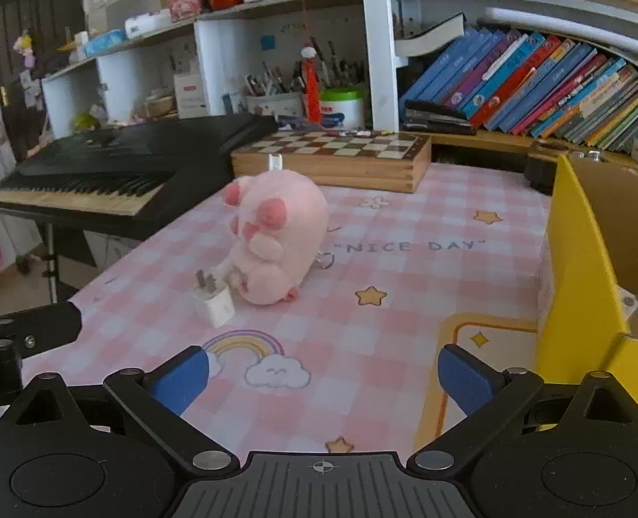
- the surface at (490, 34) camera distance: 20.3 inches.
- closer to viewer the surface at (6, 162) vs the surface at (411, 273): The surface at (411, 273).
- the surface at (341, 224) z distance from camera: 16.8 inches.
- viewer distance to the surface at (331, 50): 30.5 inches.
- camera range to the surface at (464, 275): 12.7 inches.
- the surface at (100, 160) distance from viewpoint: 28.3 inches.
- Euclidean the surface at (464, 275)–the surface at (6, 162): 100.9 inches.
